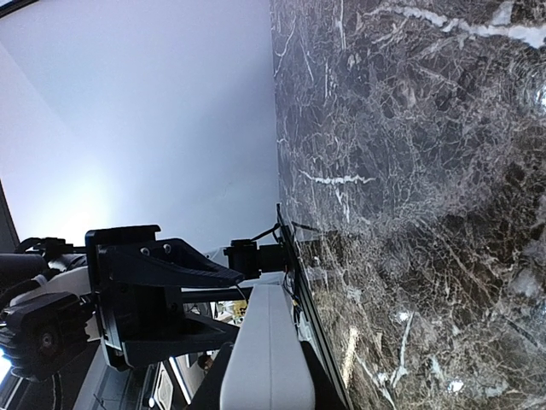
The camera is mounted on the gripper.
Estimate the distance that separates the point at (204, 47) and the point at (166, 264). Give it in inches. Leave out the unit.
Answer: 26.1
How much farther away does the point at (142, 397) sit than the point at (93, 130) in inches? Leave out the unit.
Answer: 123.6
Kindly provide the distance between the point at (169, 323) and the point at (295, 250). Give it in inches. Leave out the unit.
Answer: 16.3
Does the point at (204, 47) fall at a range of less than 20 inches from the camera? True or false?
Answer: False
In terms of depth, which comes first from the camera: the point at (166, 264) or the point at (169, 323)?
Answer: point at (166, 264)
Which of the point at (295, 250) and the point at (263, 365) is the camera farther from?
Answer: point at (295, 250)
